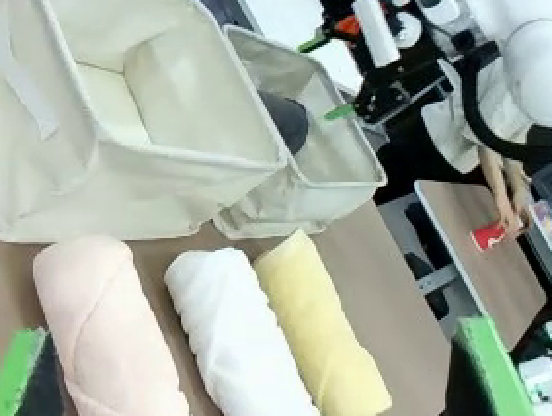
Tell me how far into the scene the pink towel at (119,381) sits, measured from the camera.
18.1 inches
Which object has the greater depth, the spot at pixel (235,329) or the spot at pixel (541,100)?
the spot at pixel (541,100)
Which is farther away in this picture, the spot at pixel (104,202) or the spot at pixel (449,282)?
the spot at pixel (449,282)
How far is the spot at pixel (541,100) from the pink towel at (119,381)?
19.8 inches
